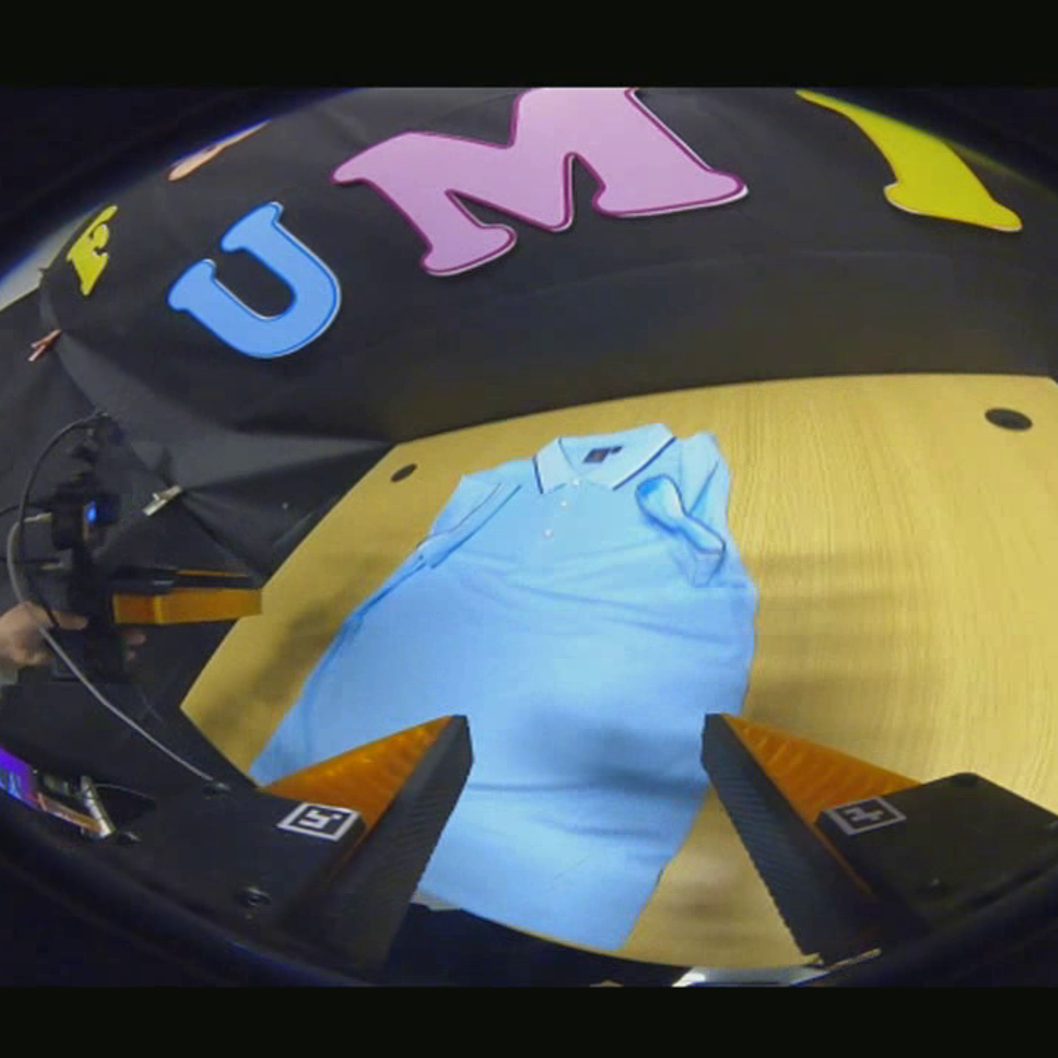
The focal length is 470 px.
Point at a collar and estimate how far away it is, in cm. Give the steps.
Pixel: (639, 443)
Edges: (535, 470), (660, 452)
Span in pixels = sqrt((660 - 535)^2 + (470 - 452)^2) = 126 px
Actual span ≈ 15.2 cm
Distance = focal length * actual span / span in pixels = 470 * 15.2 / 126 = 56.7 cm
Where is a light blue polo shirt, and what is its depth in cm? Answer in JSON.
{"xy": [554, 622], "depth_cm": 40.4}
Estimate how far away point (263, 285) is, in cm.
47.4
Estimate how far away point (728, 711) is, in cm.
28.6
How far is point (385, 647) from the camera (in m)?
0.450
